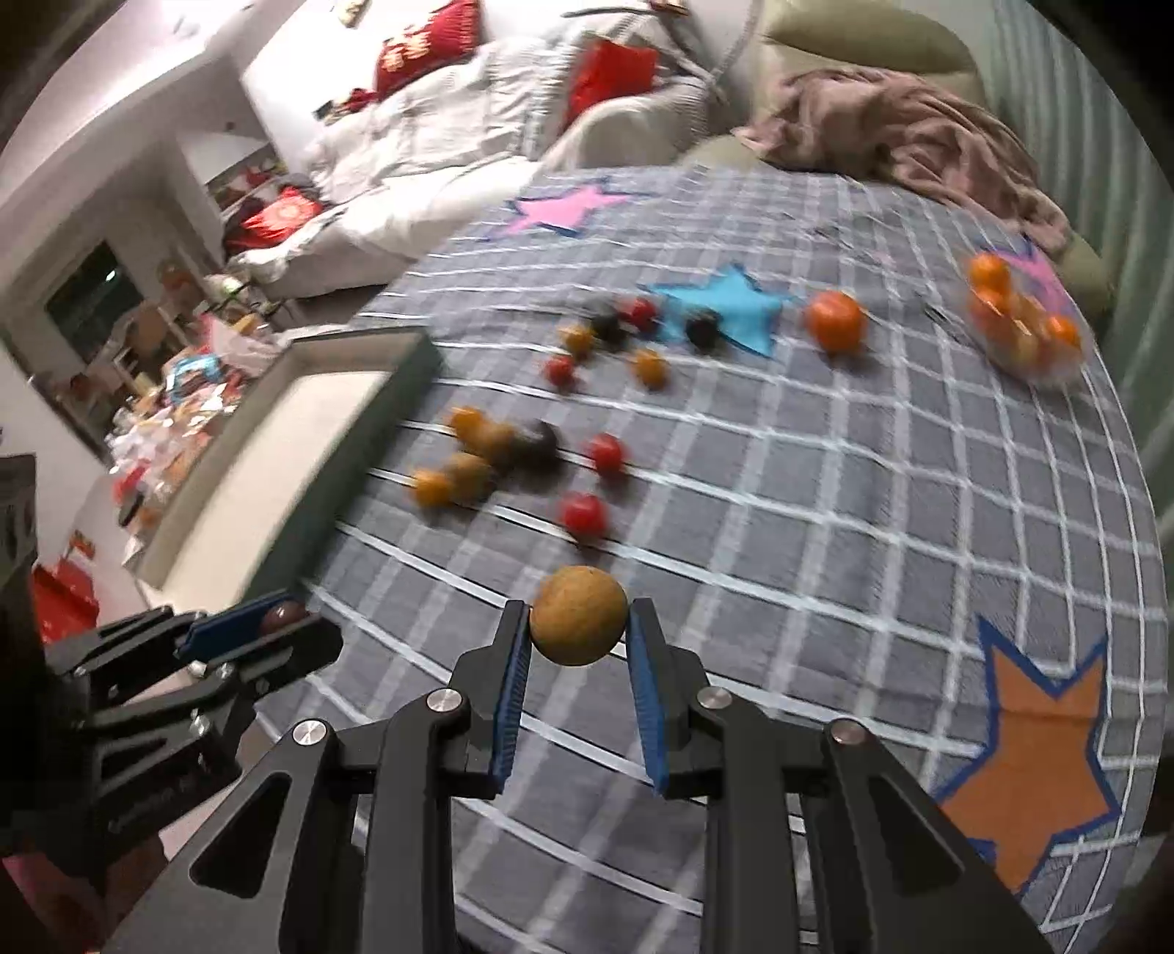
Can you estimate how wide the brown fruit @ column 580, row 607 actually is? Tell me briefly.
=> Looks like 2.5 cm.
How far is the orange @ column 833, row 312 from where the picture was taken? Tell me briefly.
=> 21.8 cm or so.
Let me know the depth of the brown fruit @ column 580, row 607. Answer in a sentence.
=> I'd say 11.0 cm.
